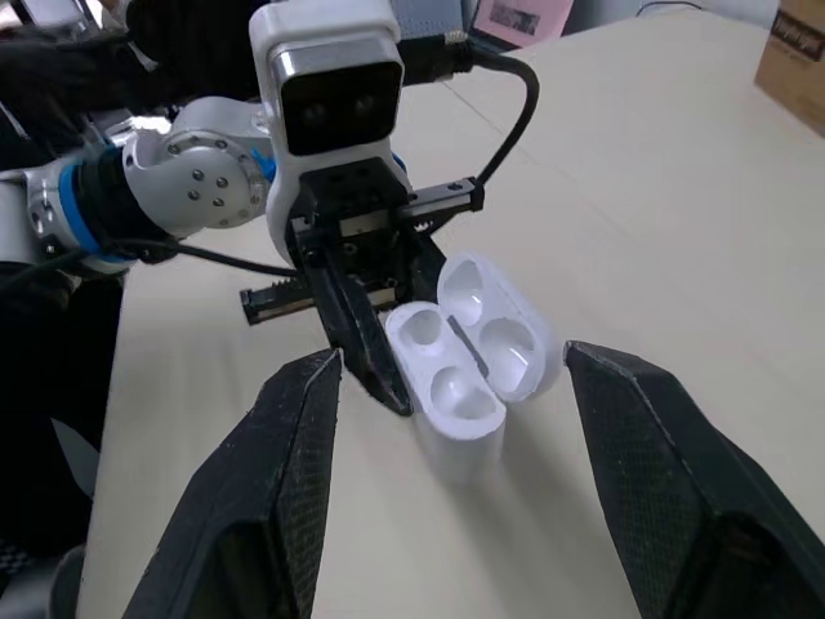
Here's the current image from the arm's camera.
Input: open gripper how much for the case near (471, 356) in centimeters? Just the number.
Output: 4.0
